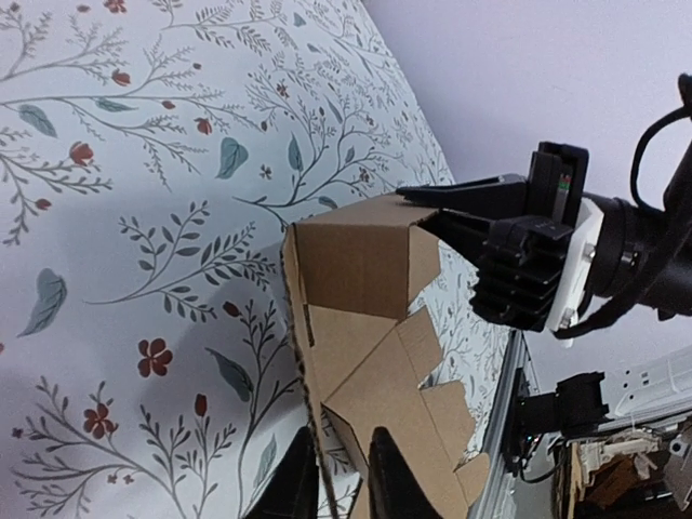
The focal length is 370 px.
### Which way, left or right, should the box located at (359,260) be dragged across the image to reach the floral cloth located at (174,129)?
left

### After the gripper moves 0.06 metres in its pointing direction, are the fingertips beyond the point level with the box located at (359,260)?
no

